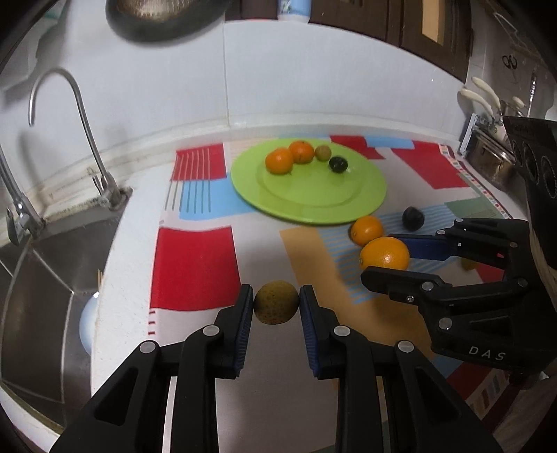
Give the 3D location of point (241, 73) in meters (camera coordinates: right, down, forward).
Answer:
(-0.057, -0.269, 0.275)

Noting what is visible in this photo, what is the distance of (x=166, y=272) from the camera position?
176mm

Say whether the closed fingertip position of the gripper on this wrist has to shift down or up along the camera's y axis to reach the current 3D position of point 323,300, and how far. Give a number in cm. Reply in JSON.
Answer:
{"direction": "down", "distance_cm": 2.0}

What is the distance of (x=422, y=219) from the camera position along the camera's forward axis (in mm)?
217

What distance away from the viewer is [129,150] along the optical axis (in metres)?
0.306

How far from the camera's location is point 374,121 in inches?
15.20

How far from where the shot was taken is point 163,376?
0.198ft

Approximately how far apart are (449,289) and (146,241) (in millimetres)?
278

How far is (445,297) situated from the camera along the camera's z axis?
7.8 cm

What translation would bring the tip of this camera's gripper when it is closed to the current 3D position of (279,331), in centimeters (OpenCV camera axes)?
(0.3, 3.9, 2.5)

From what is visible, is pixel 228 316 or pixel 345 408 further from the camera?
pixel 228 316

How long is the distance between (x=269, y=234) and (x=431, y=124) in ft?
1.839

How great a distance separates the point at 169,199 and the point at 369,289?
0.241m

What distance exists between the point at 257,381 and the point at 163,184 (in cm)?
29.9

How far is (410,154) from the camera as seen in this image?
15.39 inches

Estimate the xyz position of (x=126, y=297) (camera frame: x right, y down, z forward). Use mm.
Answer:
(-149, 60, 169)

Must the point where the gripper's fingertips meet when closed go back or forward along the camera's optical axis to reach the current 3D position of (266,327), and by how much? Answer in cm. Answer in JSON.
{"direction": "forward", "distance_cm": 2.7}

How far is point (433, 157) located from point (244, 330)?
0.559 metres

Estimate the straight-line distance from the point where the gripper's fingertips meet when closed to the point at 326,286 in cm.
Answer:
7.0

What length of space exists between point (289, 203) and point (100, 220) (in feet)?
1.010

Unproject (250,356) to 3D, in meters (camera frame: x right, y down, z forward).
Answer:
(-0.019, 0.090, 0.141)

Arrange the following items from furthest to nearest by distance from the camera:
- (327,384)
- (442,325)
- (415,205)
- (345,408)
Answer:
(415,205) > (327,384) > (442,325) > (345,408)

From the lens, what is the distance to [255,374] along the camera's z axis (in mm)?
132

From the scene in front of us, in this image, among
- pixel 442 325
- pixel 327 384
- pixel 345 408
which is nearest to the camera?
pixel 345 408

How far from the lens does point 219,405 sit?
0.112 m

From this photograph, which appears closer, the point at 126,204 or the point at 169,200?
the point at 169,200

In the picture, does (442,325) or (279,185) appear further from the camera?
(279,185)
